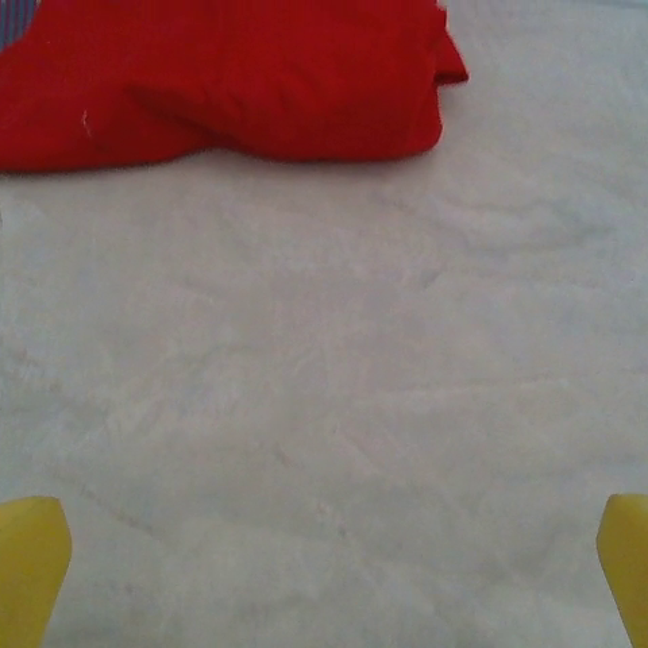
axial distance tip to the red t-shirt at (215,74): 18 centimetres.
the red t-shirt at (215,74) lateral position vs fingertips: Left 5 centimetres.
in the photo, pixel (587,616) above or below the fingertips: Below.
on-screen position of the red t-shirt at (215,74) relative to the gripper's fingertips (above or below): Above.
